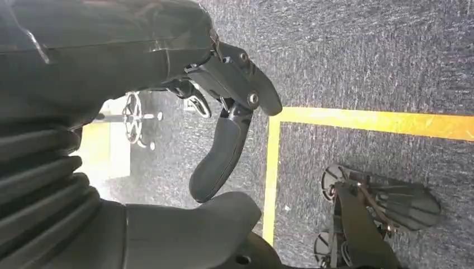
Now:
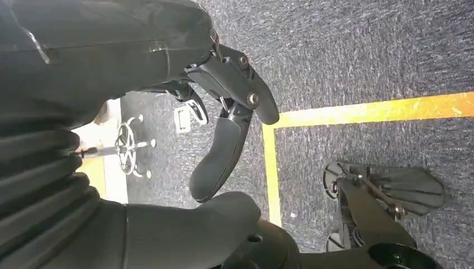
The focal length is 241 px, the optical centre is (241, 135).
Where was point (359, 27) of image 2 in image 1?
[385, 31]
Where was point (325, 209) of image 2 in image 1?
[319, 208]
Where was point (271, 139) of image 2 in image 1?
[276, 132]
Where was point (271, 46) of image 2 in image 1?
[290, 37]
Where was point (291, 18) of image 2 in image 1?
[315, 10]
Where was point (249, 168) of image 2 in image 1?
[250, 156]
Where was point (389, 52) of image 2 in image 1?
[412, 62]
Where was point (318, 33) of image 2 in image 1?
[341, 30]
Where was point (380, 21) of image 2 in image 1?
[408, 27]
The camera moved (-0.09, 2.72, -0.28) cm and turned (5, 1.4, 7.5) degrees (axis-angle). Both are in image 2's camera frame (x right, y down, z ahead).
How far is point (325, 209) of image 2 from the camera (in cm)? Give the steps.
Same point in image 1: (319, 208)
Lens distortion: small
Without the rotation = (319, 208) rotated by (-5, -1.4, -7.5) degrees = (325, 220)
Disparity in y = 220 − 209 = 11 px
Pixels from centre = 220 − 135 = 85 px
Depth = (focal length × move down − pixels from centre × move ahead) ÷ disparity = (241 × 2.72 − 85 × (-0.28)) ÷ 11 = (655.52 − (-23.8)) ÷ 11 = 679.32 ÷ 11 = 61.8 cm
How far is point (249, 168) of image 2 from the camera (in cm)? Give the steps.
Same point in image 1: (250, 156)
Lens distortion: small
Without the rotation = (250, 156) rotated by (-5, -1.4, -7.5) degrees = (248, 176)
Disparity in y = 176 − 168 = 8 px, too small to triangulate
Depth by eye ≈ 79.4 cm
